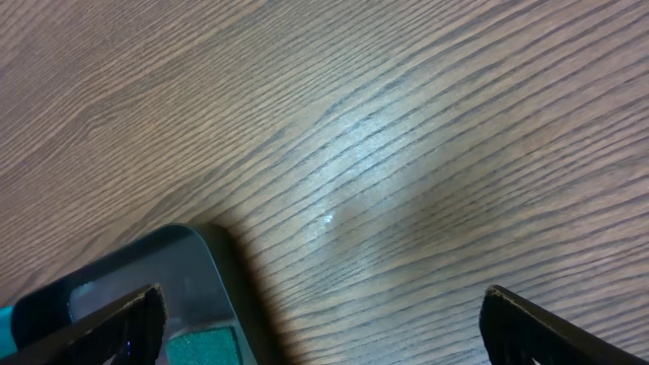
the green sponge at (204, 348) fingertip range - 19.6 cm
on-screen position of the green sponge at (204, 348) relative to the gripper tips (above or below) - below
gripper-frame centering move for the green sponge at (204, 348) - left: 8.8 cm, down: 14.4 cm
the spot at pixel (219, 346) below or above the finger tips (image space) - below
